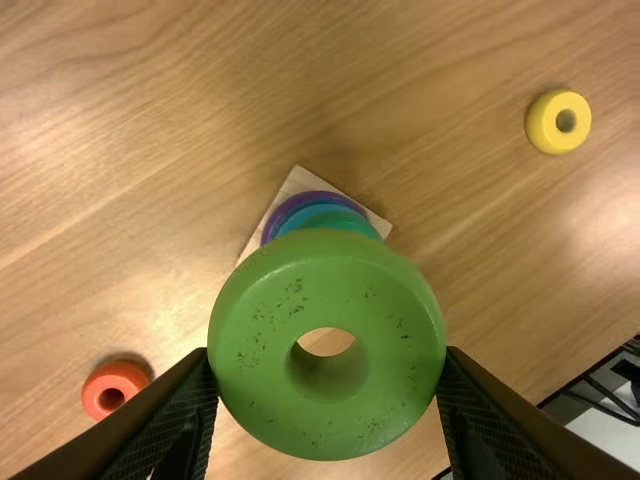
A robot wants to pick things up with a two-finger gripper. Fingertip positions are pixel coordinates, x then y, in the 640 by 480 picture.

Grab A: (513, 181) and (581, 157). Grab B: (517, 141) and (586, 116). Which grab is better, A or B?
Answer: B

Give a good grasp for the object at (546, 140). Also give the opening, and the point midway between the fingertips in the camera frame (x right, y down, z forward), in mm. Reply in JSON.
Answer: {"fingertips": [[546, 78], [554, 168]], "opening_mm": 71, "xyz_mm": [183, -92, 312]}

